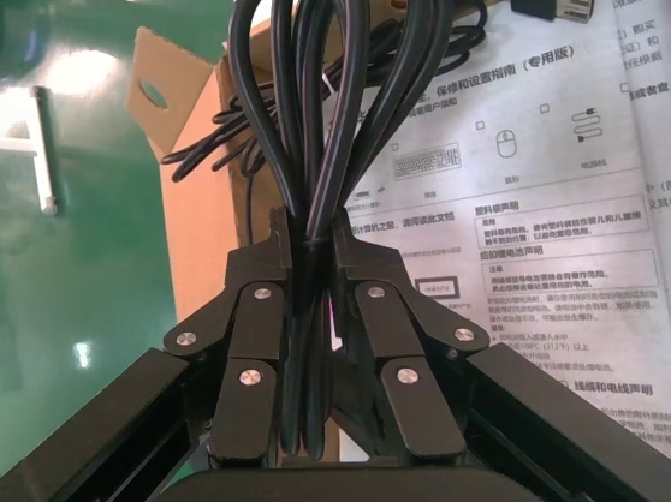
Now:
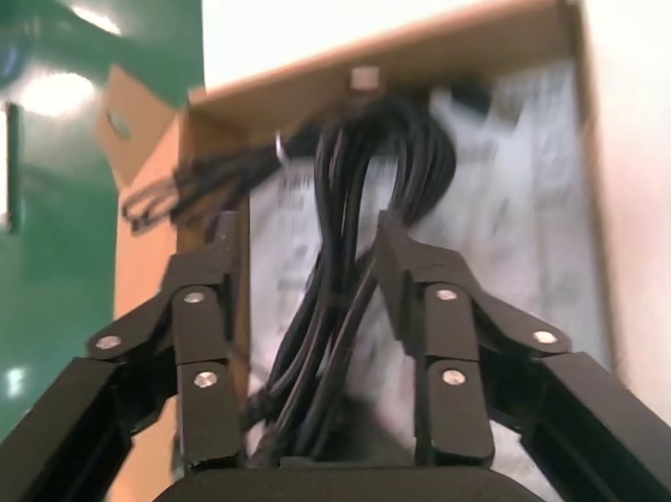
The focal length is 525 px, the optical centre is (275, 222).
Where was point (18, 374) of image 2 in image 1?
[86, 348]
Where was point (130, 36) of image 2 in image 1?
[145, 1]
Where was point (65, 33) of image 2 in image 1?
[80, 8]
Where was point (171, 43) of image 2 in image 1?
[187, 3]
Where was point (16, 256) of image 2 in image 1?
[67, 236]
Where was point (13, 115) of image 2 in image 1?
[43, 99]
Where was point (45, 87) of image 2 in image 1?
[68, 66]
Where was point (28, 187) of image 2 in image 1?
[68, 169]
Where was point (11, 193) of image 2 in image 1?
[53, 177]
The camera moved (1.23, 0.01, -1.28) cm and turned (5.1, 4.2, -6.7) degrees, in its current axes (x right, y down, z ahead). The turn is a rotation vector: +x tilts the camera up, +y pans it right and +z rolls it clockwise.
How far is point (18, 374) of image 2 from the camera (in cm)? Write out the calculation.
In image 1: (86, 348)
Lens distortion: small
Corrected for the turn = (86, 348) rotated by (-5.1, -4.2, 6.7) degrees = (19, 377)
Disparity in y = 377 - 374 = 3 px, too small to triangulate
Estimated depth ≈ 159.7 cm
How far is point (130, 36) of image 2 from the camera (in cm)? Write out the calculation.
In image 1: (145, 1)
Lens distortion: small
Corrected for the turn = (145, 1) rotated by (-5.1, -4.2, 6.7) degrees = (132, 35)
Disparity in x = 132 - 130 = 2 px, too small to triangulate
Estimated depth ≈ 160.6 cm
